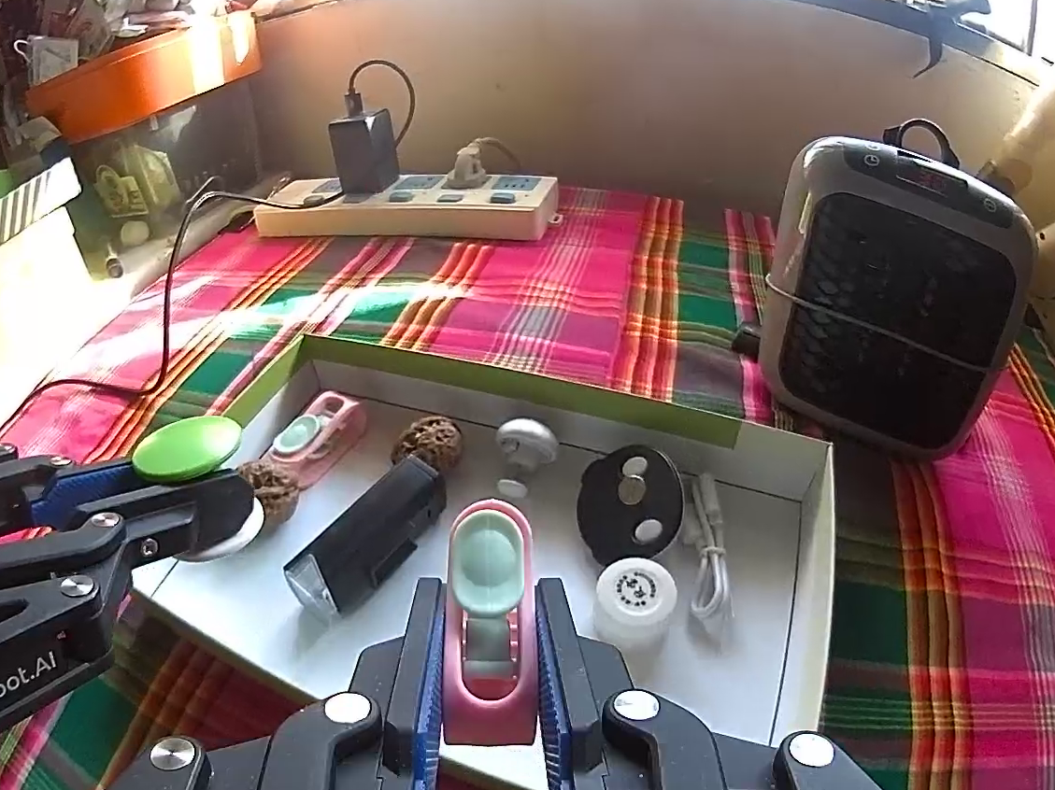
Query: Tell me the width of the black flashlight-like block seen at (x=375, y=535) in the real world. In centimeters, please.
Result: About 2.8cm across.
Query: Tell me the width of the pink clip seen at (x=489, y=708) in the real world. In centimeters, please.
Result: About 1.7cm across.
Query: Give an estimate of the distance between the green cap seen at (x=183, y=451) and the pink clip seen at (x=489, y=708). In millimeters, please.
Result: Roughly 105mm in a straight line.
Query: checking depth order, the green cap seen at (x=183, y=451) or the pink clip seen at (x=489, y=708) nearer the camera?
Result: It looks like the pink clip is nearer.
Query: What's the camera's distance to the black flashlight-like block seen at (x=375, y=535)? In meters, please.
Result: Close to 0.194m.
